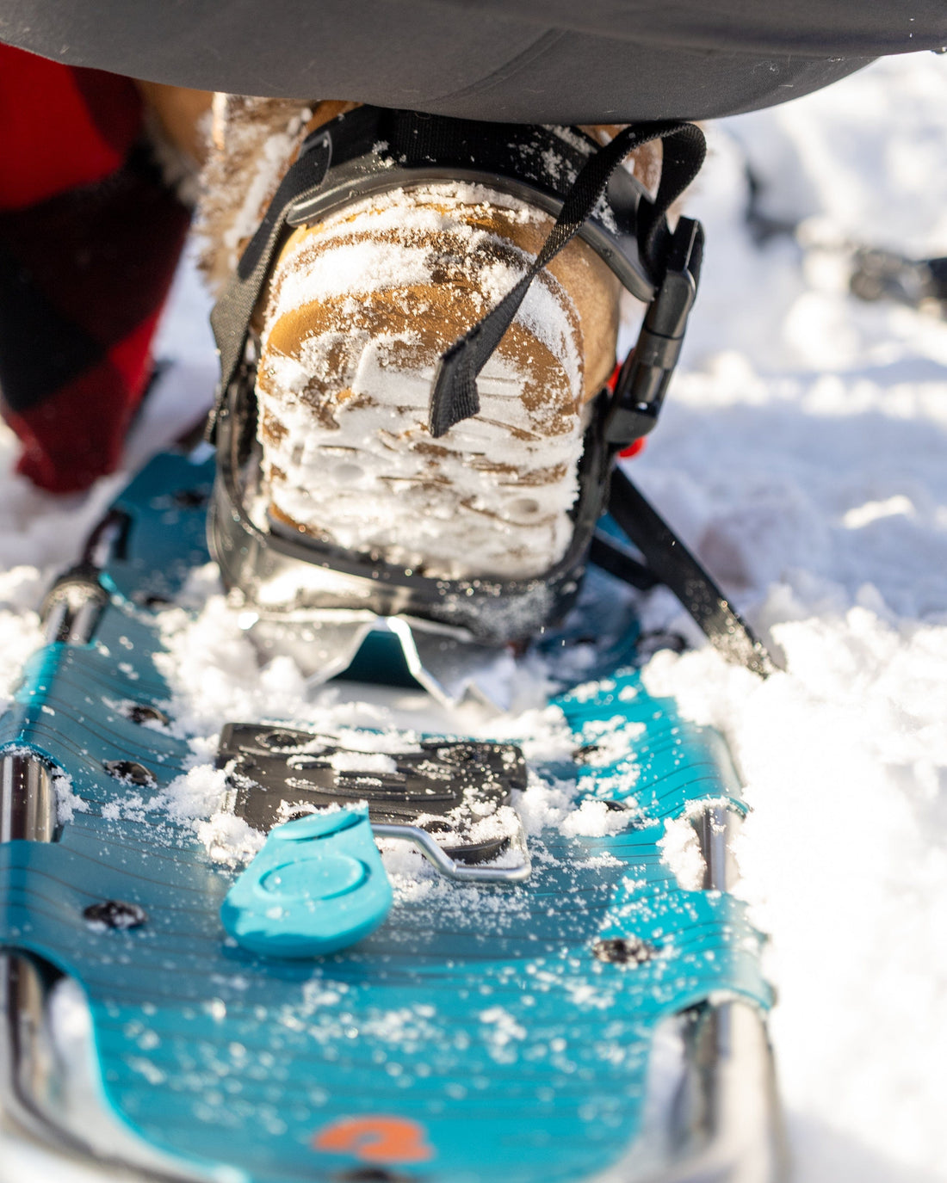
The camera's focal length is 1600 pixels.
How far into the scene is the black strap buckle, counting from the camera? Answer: Roughly 50.4 cm.
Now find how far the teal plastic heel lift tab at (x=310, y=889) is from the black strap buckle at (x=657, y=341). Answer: ~20.4 cm
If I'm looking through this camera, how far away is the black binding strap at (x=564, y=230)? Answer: I'd estimate 45.4 cm.
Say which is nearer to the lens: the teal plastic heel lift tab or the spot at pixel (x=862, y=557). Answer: That would be the teal plastic heel lift tab.
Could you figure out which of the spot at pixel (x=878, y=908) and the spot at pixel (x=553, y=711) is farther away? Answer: The spot at pixel (x=553, y=711), by depth.
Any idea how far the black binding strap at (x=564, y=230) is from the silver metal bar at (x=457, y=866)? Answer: My estimate is 18.2 cm.
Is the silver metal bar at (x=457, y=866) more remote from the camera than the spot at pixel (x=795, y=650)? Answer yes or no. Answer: No.
